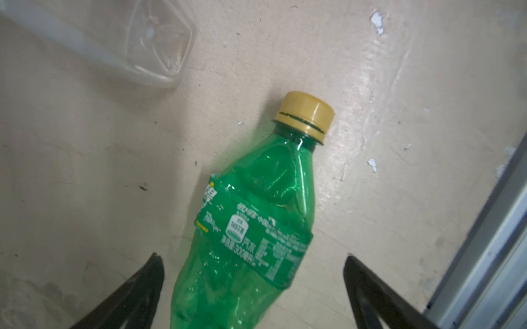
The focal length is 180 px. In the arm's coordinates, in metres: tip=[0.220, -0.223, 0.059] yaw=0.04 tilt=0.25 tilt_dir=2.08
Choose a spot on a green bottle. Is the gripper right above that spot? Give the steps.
Green bottle: at (255, 218)
Spot straight below the gripper: (253, 255)
Offset right in the image ≈ 0.001 m
Offset up in the image ≈ 0.019 m
Image right, in the arm's axes = (cos(yaw), sin(yaw)) = (cos(0.04), sin(0.04)) = (0.999, 0.040)
Image up, in the arm's axes = (-sin(yaw), cos(yaw)) = (-0.040, 0.999)
Move = offset right * image right + offset up * image up = 0.001 * (0.999, 0.040) + 0.019 * (-0.040, 0.999) = (0.000, 0.019) m
Target = tip + move = (0.220, -0.223) + (0.000, 0.019) = (0.220, -0.204) m
Distance to move = sqrt(0.000^2 + 0.019^2) = 0.019 m
Lined up (within 0.02 m)? 0.019 < 0.02, so yes
